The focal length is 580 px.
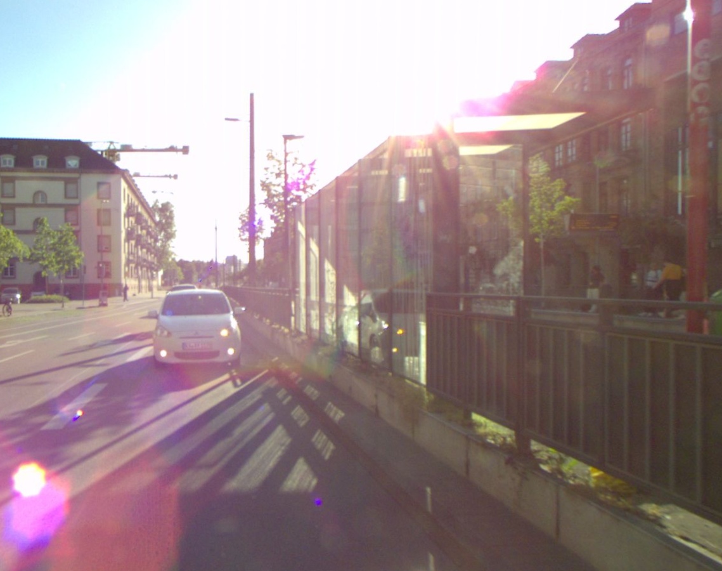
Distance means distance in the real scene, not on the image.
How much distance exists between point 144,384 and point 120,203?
201ft

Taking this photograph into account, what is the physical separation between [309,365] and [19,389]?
4.98 meters

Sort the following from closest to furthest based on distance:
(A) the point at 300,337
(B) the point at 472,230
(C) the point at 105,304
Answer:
(A) the point at 300,337, (C) the point at 105,304, (B) the point at 472,230

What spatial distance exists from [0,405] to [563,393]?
24.4 feet

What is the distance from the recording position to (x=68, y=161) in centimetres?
6154

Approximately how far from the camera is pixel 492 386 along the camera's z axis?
4.25m

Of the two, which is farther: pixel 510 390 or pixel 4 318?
pixel 4 318

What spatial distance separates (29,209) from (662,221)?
58.3 metres

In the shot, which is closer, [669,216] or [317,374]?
[317,374]

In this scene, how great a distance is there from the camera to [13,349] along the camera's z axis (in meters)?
14.5

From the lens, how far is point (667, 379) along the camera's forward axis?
2.93 meters

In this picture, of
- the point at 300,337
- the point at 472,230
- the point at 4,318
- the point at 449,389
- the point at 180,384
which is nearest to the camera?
the point at 449,389

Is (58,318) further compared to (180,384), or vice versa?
(58,318)

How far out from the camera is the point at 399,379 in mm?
6479

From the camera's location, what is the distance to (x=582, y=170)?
44.5 m

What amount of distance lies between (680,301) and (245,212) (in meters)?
19.4

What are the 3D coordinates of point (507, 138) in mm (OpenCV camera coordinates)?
(1414, -1576, 6952)

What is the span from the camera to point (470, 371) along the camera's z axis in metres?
4.57

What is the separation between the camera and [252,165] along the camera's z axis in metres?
25.1

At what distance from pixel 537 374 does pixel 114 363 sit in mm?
10394

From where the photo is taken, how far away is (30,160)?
6047 cm

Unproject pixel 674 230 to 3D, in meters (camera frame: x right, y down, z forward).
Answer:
(14.65, -2.74, 34.93)

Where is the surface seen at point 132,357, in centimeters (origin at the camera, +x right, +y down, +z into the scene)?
(-540, 171, 1272)
